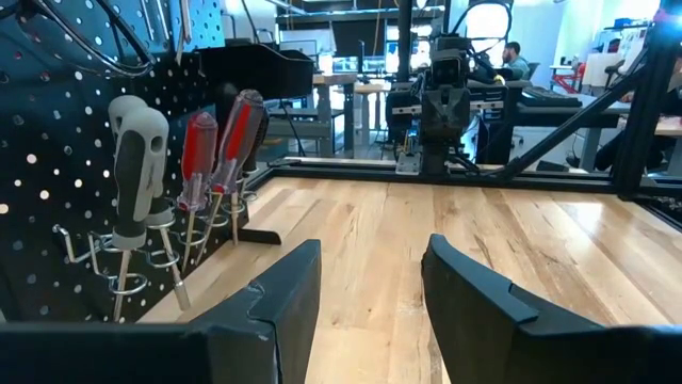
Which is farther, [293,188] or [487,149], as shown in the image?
[487,149]

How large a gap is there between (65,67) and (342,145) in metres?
2.634

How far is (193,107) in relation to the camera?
1.246ft

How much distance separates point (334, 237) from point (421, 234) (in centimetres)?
13.1

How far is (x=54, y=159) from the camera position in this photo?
233 mm

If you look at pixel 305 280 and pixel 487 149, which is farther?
pixel 487 149

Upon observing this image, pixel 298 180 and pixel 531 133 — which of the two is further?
pixel 531 133

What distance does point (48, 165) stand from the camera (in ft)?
0.754

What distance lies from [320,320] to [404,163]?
507 mm

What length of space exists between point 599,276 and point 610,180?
373 mm

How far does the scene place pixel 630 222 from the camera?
54.9cm

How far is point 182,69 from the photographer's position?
361 millimetres

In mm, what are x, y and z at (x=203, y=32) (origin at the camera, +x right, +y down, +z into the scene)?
(-162, -188, 395)

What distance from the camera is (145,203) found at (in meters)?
0.224

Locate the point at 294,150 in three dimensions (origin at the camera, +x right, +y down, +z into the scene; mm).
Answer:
(-389, -352, 2737)

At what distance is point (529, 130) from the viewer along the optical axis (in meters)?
1.204

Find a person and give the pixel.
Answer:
(513, 53)

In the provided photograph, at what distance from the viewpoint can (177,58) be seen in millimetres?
349
